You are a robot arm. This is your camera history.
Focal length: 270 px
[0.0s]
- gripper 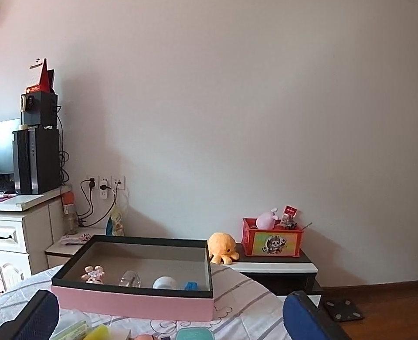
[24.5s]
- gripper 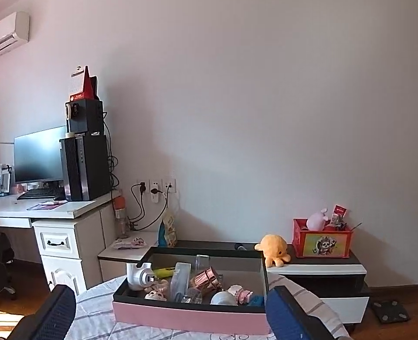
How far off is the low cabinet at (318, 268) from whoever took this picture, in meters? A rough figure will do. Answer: 1.2 meters
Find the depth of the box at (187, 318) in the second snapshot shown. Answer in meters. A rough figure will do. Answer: 0.4 meters
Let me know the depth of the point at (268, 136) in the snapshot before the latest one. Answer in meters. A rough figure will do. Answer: 1.6 meters
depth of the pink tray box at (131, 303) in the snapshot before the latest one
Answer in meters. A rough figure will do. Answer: 0.4 meters
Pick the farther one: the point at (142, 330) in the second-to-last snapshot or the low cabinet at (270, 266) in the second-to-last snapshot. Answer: the low cabinet at (270, 266) in the second-to-last snapshot
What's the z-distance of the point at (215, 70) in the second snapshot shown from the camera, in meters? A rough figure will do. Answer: 1.5 meters
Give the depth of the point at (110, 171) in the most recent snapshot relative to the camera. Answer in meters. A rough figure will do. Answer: 1.7 meters
